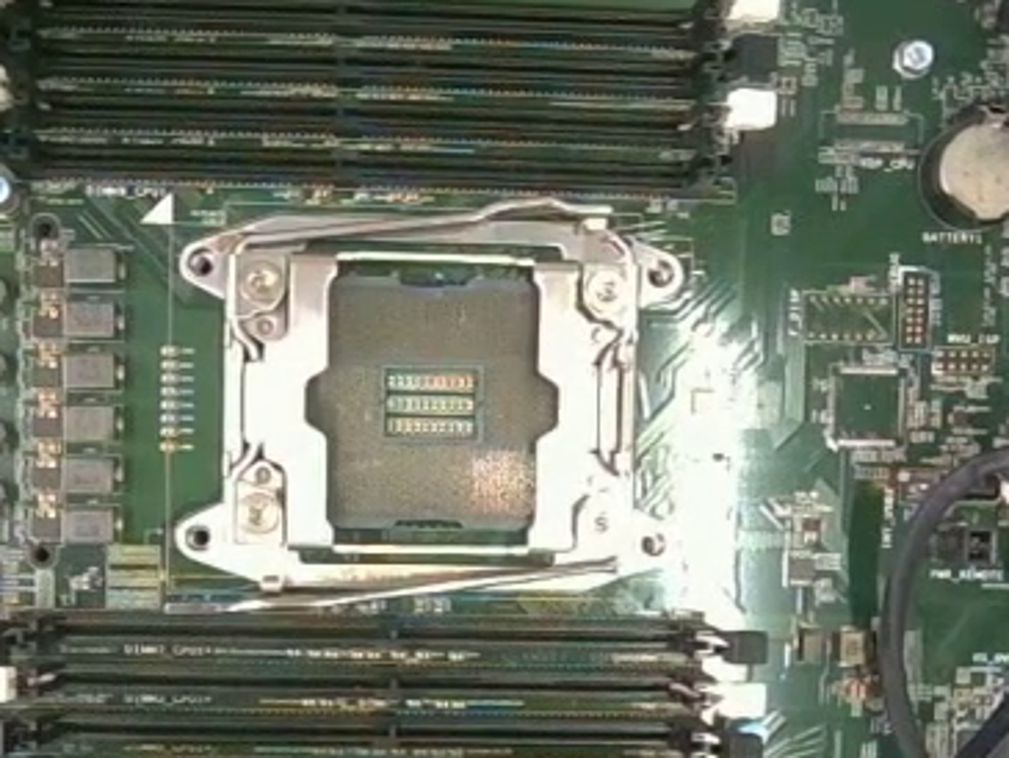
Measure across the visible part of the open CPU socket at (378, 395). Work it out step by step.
Actual size ≈ 8.4 cm
Opposite edges: (224, 400), (633, 389)
Size in the image = √((633 - 224)² + (400 - 389)²) = 409 px
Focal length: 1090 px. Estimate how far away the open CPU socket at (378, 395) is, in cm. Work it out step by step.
Distance = focal length · actual size / size in the image = 1090 · 8.4 / 409 = 22.4 cm
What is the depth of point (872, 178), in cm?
22.8
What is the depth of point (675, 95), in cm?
22.1
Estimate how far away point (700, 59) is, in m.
0.22
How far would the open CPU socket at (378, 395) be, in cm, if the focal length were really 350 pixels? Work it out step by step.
Distance = focal length · actual size / size in the image = 350 · 8.4 / 409 = 7.2 cm
